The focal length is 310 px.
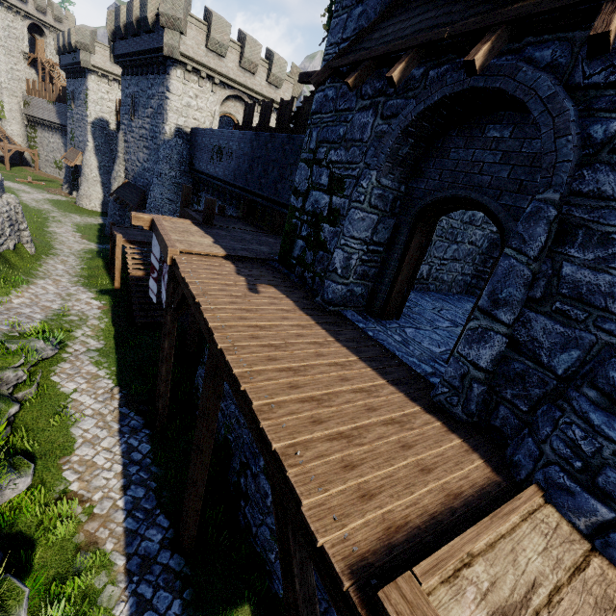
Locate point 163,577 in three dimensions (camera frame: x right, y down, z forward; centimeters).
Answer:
(-307, 571, 652)

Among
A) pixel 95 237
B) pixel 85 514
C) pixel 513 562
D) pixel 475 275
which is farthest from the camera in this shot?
pixel 95 237

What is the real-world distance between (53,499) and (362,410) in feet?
26.9

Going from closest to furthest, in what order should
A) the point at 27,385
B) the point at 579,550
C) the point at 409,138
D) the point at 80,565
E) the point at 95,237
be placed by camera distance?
the point at 579,550 < the point at 409,138 < the point at 80,565 < the point at 27,385 < the point at 95,237

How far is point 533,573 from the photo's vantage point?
2352 mm

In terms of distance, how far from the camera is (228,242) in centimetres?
991

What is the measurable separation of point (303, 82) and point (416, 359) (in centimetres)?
1334

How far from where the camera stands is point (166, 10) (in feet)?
59.0

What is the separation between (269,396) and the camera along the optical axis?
3.70m

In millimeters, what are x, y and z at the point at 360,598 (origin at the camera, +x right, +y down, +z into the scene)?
(349, 1932, 2051)

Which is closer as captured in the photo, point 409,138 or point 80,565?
point 409,138

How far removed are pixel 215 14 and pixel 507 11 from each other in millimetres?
23309

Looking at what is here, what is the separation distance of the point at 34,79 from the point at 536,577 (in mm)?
71899

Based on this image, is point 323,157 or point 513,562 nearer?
point 513,562

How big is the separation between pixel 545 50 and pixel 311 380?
4947 millimetres

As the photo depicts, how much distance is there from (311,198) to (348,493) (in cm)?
672

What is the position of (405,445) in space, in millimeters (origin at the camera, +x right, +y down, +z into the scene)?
(1114, 1565, 3514)

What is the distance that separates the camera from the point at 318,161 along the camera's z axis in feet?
24.9

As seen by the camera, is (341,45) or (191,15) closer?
(341,45)

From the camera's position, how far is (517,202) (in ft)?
15.3

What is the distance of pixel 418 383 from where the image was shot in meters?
4.88

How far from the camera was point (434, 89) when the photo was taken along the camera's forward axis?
189 inches

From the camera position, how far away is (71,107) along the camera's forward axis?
36.2m
